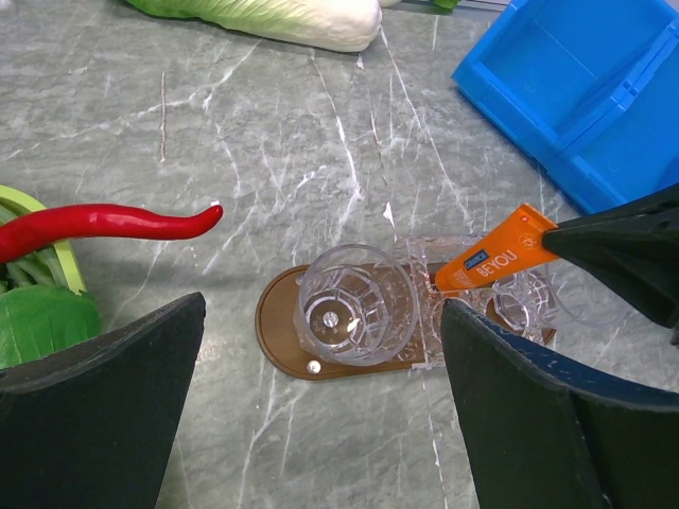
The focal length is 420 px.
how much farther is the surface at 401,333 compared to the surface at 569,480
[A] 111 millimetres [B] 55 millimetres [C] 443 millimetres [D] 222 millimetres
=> [D] 222 millimetres
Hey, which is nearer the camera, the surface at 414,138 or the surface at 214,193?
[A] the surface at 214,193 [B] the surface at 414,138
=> [A] the surface at 214,193
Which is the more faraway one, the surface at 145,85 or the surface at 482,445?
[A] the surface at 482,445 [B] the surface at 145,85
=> [B] the surface at 145,85
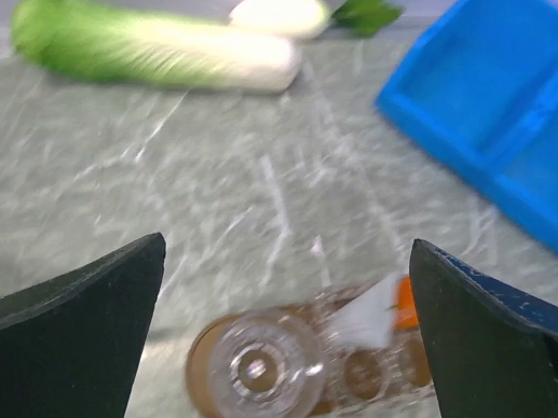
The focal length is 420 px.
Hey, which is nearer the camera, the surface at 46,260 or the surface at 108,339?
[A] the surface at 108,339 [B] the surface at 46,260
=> [A] the surface at 108,339
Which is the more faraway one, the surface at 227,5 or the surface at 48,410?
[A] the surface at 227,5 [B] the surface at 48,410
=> [A] the surface at 227,5
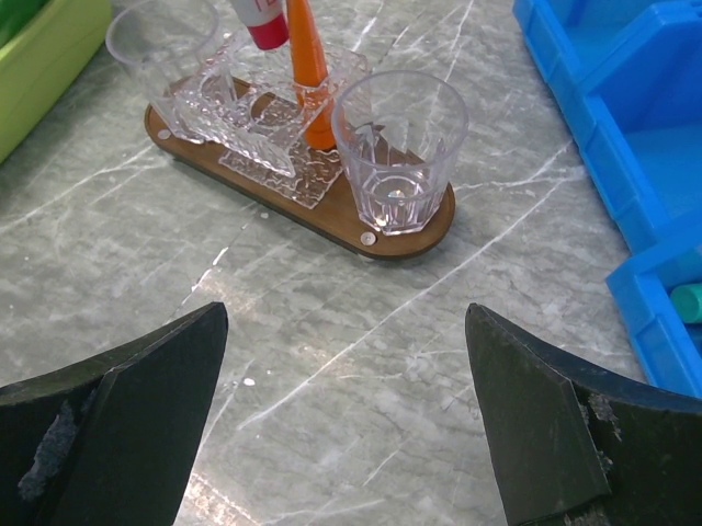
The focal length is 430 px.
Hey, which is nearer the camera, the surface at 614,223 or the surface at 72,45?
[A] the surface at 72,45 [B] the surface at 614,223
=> [B] the surface at 614,223
